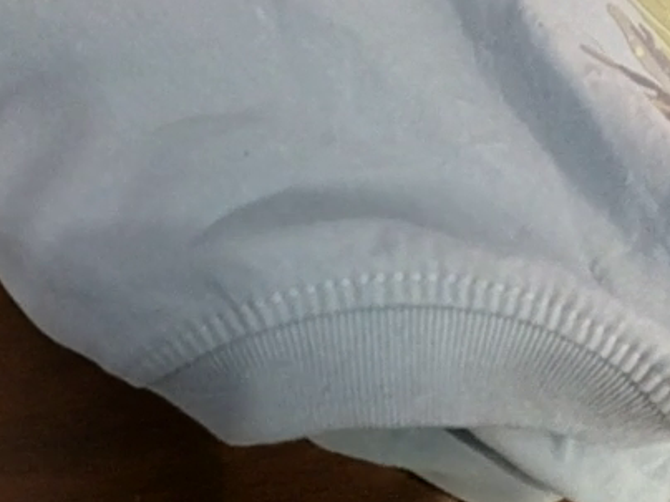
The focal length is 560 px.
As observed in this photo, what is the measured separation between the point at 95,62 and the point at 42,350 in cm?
6.1

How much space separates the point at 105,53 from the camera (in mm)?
103

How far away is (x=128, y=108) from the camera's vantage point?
4.03 inches

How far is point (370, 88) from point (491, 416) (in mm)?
69

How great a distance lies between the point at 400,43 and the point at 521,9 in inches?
1.06

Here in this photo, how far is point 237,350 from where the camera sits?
0.286 ft

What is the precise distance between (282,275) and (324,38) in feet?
0.181

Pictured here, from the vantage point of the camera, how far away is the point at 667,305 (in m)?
0.089

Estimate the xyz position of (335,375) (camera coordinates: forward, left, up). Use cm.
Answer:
(8.7, 0.0, -2.0)

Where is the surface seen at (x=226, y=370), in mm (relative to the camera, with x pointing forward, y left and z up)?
(89, 18, -19)

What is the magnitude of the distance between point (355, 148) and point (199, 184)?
32 mm

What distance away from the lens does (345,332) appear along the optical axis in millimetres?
85

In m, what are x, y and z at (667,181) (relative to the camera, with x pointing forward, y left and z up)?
(0.086, -0.059, 0.013)

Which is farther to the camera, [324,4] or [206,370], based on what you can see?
[324,4]

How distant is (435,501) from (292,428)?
50 millimetres

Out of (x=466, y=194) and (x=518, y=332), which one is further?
(x=466, y=194)

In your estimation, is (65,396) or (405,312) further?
(65,396)

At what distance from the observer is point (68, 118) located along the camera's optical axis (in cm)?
10.0

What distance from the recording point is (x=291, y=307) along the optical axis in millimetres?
84

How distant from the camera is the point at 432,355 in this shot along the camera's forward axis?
0.280 feet

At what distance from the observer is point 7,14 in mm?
99
